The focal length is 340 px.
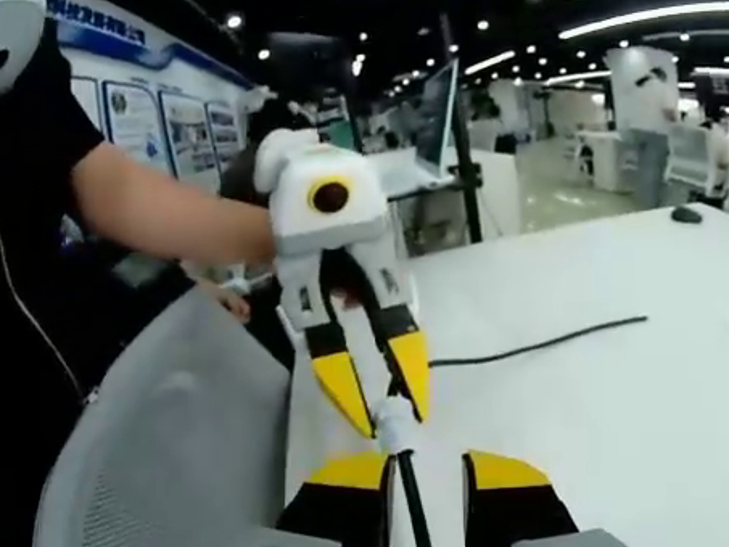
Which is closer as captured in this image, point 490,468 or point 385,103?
point 490,468

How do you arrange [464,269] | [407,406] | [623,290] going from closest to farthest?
[407,406] < [623,290] < [464,269]

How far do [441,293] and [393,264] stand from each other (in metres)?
0.32

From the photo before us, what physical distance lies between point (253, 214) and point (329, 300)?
148 mm

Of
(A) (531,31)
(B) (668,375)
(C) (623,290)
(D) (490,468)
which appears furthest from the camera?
(A) (531,31)

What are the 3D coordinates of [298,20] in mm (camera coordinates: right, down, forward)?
(-906, -3004, 3197)

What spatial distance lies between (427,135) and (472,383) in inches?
24.63

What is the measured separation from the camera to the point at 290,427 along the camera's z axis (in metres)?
0.34

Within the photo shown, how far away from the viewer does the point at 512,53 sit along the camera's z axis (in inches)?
175.10

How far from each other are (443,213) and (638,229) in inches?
76.02

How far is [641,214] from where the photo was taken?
2.176ft

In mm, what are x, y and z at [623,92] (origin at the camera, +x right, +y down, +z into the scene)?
(3938, -2991, 3665)

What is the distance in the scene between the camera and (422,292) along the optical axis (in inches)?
21.58

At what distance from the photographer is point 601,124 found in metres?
4.24

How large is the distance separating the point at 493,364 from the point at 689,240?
1.952ft

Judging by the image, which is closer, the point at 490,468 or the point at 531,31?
the point at 490,468

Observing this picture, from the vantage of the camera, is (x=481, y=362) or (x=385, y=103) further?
(x=385, y=103)

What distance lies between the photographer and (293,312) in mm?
202

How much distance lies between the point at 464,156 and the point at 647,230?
475 millimetres

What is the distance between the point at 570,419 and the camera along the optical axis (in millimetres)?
252

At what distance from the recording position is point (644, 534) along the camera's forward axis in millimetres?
124

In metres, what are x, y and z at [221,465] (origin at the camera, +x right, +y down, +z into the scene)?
(-0.136, 0.169, 0.253)

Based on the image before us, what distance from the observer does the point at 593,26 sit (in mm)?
3203
